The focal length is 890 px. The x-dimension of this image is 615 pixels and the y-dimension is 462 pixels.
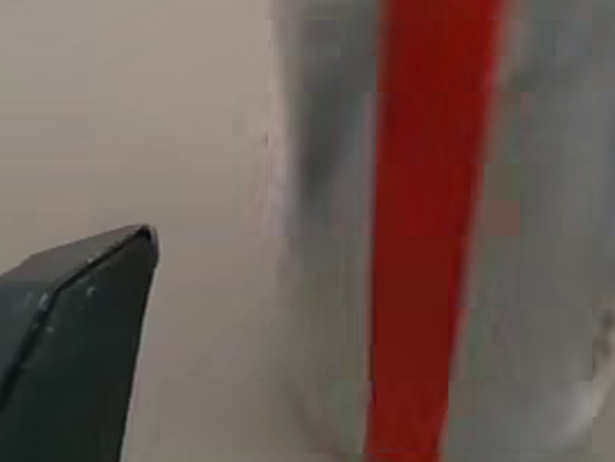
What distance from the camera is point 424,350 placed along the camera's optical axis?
101 mm

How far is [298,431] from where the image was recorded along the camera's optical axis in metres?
0.117

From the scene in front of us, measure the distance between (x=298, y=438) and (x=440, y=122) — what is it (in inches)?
2.08

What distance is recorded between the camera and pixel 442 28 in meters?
0.074

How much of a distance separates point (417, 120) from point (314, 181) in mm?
17

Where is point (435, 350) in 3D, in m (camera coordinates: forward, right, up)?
(0.101, 0.015, -0.014)

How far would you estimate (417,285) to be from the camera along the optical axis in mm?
95

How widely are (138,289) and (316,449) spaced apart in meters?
0.035

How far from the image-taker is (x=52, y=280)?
0.258 ft

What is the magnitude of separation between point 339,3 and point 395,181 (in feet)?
0.062

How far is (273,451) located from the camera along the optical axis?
11.4 cm

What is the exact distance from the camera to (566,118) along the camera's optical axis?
0.267 feet

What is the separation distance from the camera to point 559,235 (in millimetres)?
93

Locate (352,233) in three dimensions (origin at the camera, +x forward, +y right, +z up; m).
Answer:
(0.094, 0.005, 0.000)

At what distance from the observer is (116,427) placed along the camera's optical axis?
8.6 centimetres

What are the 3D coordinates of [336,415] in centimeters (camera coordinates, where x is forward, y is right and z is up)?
(11.4, 0.4, -2.4)
